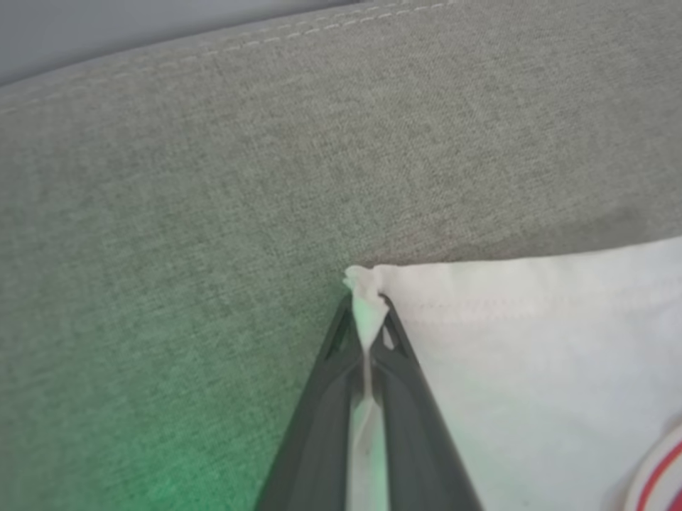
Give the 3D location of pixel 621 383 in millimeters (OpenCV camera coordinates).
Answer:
(90, 42, 104)

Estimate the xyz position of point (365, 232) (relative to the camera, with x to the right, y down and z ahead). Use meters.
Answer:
(0.008, -0.007, 0.109)

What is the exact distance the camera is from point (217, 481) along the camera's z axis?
10.0cm

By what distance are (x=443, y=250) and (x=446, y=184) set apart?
0.075 ft

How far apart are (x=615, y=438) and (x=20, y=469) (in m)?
0.17

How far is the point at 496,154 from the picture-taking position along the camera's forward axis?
0.12 m

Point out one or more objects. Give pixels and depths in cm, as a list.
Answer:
- white sleeve (543,341): 10.1 cm

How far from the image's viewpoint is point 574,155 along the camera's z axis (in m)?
0.12

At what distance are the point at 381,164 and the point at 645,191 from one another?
0.11m

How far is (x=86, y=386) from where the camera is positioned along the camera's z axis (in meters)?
0.09

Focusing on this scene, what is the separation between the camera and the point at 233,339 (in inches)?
3.98

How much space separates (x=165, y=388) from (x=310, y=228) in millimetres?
59

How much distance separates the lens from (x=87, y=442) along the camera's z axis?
9.7 centimetres

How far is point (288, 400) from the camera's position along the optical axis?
103 millimetres

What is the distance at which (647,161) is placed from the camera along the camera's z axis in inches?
4.83
